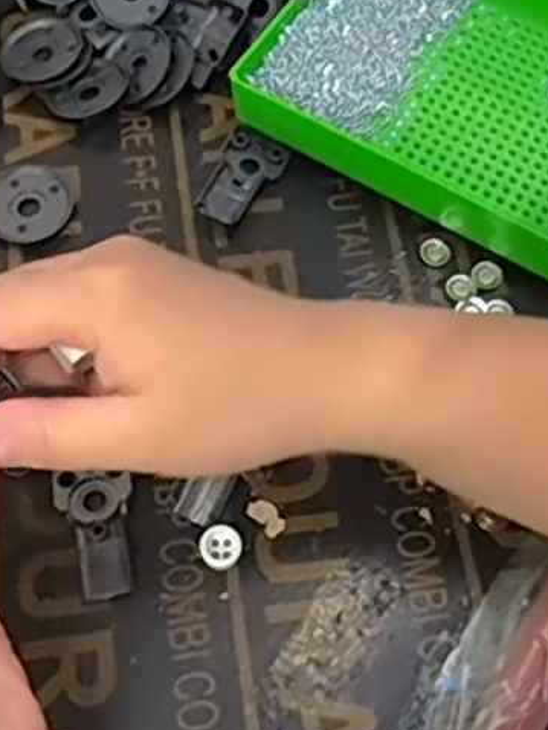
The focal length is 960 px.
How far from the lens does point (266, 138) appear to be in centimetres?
48.0

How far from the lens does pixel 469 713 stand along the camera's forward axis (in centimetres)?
38.0

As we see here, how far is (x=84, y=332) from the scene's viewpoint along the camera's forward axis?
28.6 cm

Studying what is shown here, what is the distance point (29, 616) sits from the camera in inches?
15.65

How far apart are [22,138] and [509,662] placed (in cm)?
34.0

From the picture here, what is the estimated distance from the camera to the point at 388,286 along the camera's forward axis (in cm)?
45.4

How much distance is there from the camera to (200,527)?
1.344 ft

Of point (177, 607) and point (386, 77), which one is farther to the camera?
point (386, 77)

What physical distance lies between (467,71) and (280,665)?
30.8 cm

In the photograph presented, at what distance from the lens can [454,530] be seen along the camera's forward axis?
16.20 inches

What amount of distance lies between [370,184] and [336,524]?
6.50 inches

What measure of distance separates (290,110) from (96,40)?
12.4 cm

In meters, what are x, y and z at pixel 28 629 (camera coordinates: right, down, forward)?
(-0.100, 0.108, 0.396)

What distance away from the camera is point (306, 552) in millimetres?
410

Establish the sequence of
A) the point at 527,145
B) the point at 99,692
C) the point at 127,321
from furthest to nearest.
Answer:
the point at 527,145
the point at 99,692
the point at 127,321

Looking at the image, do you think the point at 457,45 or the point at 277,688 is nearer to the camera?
the point at 277,688

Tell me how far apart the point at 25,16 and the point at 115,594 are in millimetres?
315

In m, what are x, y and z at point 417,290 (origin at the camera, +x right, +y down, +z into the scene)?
(0.068, -0.035, 0.454)

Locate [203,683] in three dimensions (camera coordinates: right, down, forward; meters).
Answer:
(-0.028, 0.127, 0.387)

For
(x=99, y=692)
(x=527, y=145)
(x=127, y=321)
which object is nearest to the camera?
(x=127, y=321)

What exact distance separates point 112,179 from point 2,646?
246mm

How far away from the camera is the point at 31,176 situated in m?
0.47

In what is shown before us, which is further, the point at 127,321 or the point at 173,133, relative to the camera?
the point at 173,133
